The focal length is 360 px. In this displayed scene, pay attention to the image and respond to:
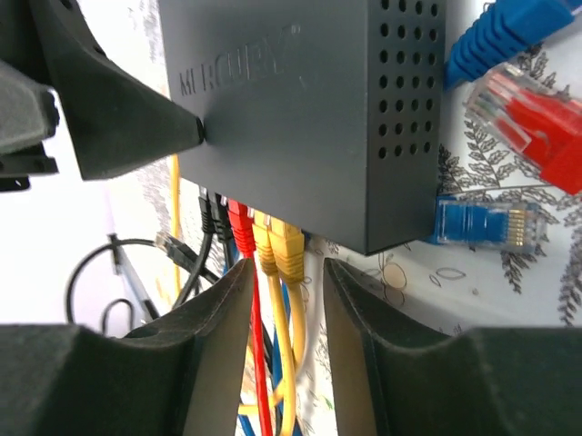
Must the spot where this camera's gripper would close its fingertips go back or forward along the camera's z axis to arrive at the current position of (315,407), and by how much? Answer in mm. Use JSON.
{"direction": "forward", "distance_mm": 40}

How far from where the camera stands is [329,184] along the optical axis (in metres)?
0.091

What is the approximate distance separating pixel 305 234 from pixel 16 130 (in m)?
0.109

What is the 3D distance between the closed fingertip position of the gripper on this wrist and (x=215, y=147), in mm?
60

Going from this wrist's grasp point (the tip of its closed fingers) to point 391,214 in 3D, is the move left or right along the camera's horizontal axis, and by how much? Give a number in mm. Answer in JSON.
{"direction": "right", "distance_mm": 25}

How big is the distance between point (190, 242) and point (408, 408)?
0.272 m

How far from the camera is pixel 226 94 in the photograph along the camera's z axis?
13.2cm

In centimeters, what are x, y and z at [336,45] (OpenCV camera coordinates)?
(1.0, -3.9, 7.9)

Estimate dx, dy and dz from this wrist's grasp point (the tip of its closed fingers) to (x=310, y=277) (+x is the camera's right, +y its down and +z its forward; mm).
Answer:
(10, 7, 18)

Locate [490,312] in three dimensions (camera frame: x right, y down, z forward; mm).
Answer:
(55, 25, 99)

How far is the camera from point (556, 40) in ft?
0.245

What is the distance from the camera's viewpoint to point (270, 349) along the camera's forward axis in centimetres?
20.8

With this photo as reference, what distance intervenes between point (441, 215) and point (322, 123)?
3.9cm

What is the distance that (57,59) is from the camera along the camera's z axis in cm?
17.3

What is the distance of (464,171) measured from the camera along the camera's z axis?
97 mm

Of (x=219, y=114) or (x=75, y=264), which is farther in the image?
(x=75, y=264)

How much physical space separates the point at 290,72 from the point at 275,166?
2.9 centimetres

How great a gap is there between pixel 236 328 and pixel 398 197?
0.186ft

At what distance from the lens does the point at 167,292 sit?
1.356 feet

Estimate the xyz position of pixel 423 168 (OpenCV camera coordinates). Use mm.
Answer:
(32, -13, 88)

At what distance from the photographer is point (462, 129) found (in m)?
0.095

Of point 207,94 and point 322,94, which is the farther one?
point 207,94

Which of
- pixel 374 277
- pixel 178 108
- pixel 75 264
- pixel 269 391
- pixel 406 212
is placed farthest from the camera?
pixel 75 264

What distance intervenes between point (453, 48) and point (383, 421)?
0.082 m

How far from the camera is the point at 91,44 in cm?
17.9

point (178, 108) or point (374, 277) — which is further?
point (178, 108)

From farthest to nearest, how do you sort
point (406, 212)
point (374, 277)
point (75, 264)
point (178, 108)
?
point (75, 264)
point (178, 108)
point (374, 277)
point (406, 212)
